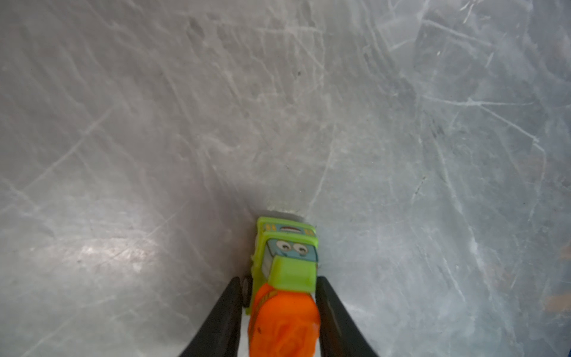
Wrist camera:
**What distance separates pixel (61, 166) from the green car at pixel (289, 247), in mm? Just the number.**
90

**Who's closer to the camera, pixel (465, 27) or the green car at pixel (289, 247)?**
green car at pixel (289, 247)

**which one closer to camera, pixel (340, 276) or pixel (288, 104)?**
pixel (288, 104)

**What's the distance from my viewpoint to pixel (160, 114), in mm? Just the number.**
80

**I want to know how far pixel (158, 118) is from the camera. Give it in mm. Just the number.**
80

**What's the length of the vector from pixel (160, 114) to pixel (340, 276), in mm? Just the number.**
123

**Depth estimate for pixel (205, 328), please. Give it in mm. Just the number.**
65

**Please report the distance between the lens and pixel (61, 166). Give it in mm. Just the number.**
73

